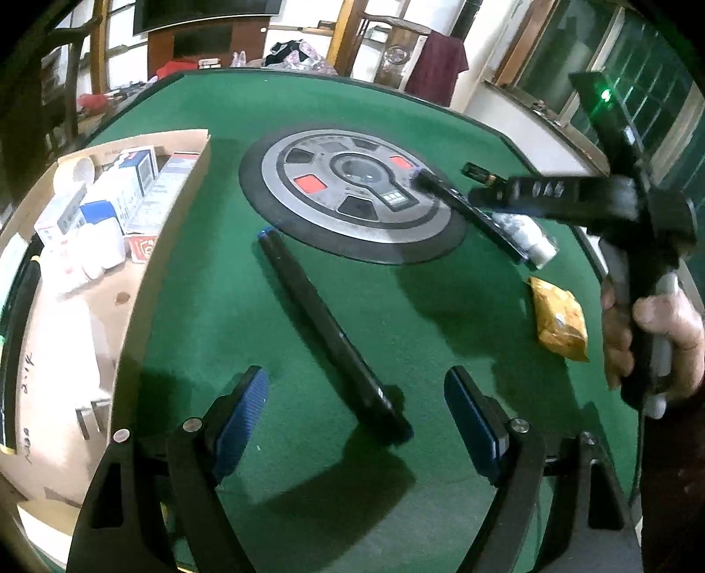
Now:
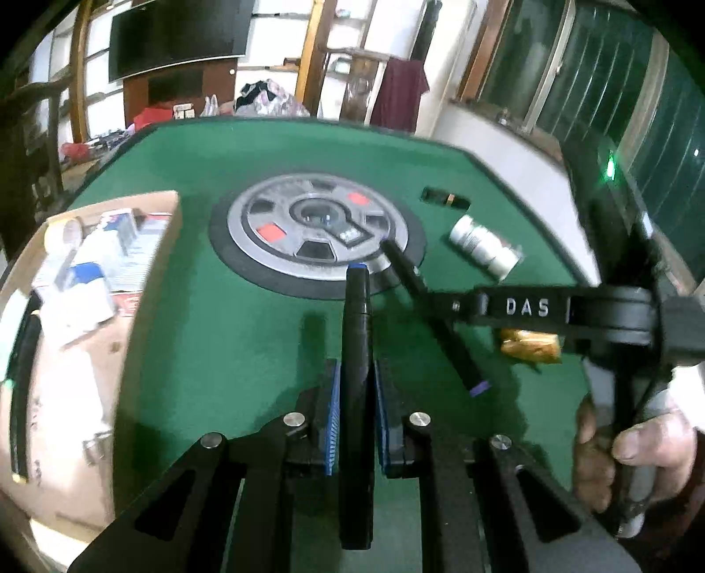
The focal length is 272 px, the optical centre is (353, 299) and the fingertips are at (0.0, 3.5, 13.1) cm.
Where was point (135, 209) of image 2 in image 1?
[158, 147]
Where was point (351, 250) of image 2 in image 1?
[395, 212]
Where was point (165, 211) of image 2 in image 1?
[192, 150]
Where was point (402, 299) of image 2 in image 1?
[446, 274]
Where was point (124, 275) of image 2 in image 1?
[140, 215]
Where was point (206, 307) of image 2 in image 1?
[233, 256]
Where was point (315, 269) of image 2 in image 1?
[358, 228]
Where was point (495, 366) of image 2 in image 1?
[532, 355]
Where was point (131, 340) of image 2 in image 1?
[140, 290]
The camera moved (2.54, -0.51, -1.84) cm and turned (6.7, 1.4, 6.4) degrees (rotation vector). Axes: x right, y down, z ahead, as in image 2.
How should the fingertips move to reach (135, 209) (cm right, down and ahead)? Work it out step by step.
Same point in image 1: (158, 147)
Lens distortion: too large to triangulate
Depth by eye ≈ 18.8 cm
Right of the camera ≈ -21.0 cm
Down from the camera ≈ -8.7 cm
From the fingertips = (right, down, depth) - fingertips = (-21.0, -8.7, 18.8) - (0.0, 3.5, 13.1) = (-21.0, -12.2, 5.7) cm
Between the fingers? no
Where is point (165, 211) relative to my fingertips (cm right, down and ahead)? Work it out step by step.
Same point in image 1: (192, 150)
Lens distortion: too large to triangulate
Depth by eye ≈ 20.0 cm
Right of the camera ≈ -17.6 cm
Down from the camera ≈ -8.2 cm
From the fingertips = (right, down, depth) - fingertips = (-17.6, -8.2, 20.0) - (0.0, 3.5, 13.1) = (-17.6, -11.7, 6.9) cm
Between the fingers? no
